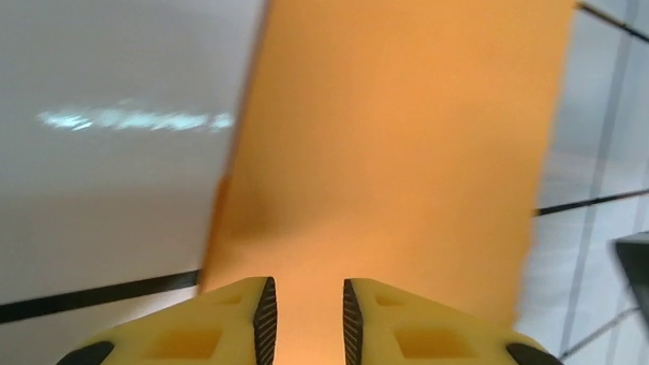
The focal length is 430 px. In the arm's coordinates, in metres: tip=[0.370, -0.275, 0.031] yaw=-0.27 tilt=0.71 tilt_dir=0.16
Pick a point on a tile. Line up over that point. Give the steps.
Tile: pixel (586, 85)
Where the gripper would land: (256, 260)
Gap right in the picture ~ 0.194 m
Gap up in the picture ~ 0.040 m
Picture right, in the arm's axes = (cos(yaw), sin(yaw)) = (cos(-0.27), sin(-0.27)) = (0.964, -0.267)
Picture up, in the arm's axes = (-sin(yaw), cos(yaw)) = (0.267, 0.964)
Move = gap right * picture right + gap up * picture up = 0.194 * (0.964, -0.267) + 0.040 * (0.267, 0.964) = (0.198, -0.013) m
New position = tip + move = (0.370, -0.275) + (0.198, -0.013) = (0.568, -0.288) m
Distance to move = sqrt(0.198**2 + (-0.013)**2) = 0.198 m
Lined up before moving (within 0.02 m)? 0.198 >= 0.02, so no
